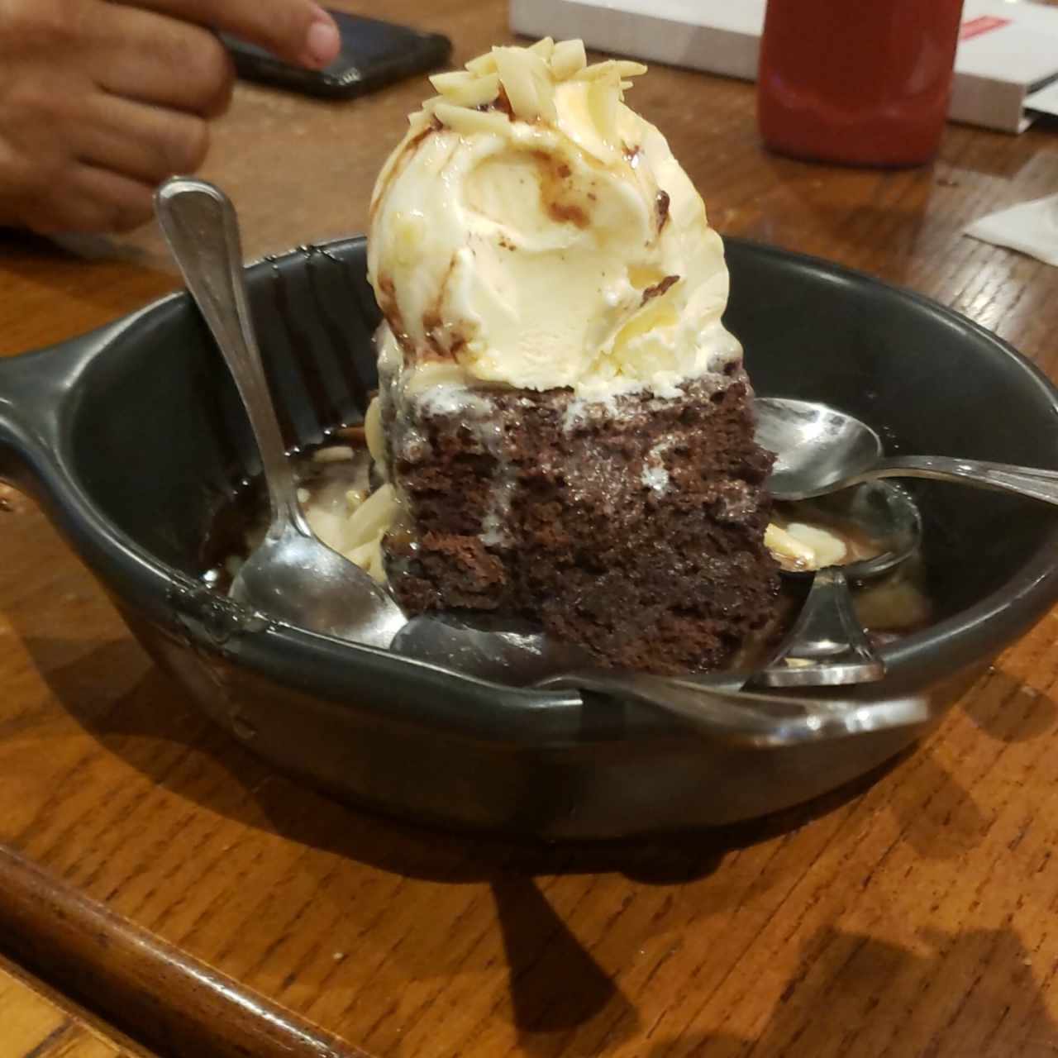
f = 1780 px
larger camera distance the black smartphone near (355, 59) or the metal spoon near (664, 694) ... The black smartphone.
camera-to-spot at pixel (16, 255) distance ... 23.5 in.
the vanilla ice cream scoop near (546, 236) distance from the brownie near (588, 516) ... 2.3 in.
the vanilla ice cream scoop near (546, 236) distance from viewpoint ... 14.6 in.
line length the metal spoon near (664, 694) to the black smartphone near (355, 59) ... 20.7 in.
